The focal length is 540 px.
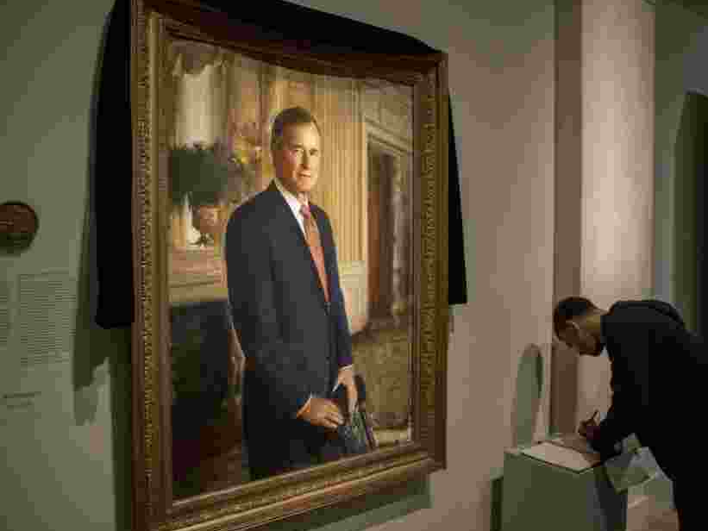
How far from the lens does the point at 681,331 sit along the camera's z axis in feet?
7.49

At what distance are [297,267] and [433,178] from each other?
76 centimetres

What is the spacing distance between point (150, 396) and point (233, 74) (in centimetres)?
109

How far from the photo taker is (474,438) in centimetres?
269

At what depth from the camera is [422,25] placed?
7.98ft

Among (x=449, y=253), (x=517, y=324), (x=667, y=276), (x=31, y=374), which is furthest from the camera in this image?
(x=667, y=276)

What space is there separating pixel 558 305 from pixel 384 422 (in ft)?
3.38

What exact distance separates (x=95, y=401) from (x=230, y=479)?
534 mm

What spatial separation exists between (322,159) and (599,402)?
2193 millimetres

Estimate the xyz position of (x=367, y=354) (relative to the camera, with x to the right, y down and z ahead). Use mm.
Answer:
(57, 371, 2229)

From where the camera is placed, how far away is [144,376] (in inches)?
63.9

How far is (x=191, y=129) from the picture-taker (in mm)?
1745

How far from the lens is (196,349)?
1.77 m

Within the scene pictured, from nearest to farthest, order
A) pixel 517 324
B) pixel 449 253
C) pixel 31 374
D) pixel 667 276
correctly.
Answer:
pixel 31 374 → pixel 449 253 → pixel 517 324 → pixel 667 276

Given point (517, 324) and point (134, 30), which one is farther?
point (517, 324)

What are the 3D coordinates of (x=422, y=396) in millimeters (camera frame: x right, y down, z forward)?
(304, 581, 2369)

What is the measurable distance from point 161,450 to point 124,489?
0.58 ft

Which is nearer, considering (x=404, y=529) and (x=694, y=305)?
(x=404, y=529)

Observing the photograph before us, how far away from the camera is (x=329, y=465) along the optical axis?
82.7 inches

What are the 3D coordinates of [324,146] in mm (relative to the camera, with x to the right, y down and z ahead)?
(-114, -463, 2081)

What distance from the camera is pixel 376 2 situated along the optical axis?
2.28 meters

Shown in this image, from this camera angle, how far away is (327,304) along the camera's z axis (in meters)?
2.10

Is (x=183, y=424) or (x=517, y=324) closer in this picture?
(x=183, y=424)
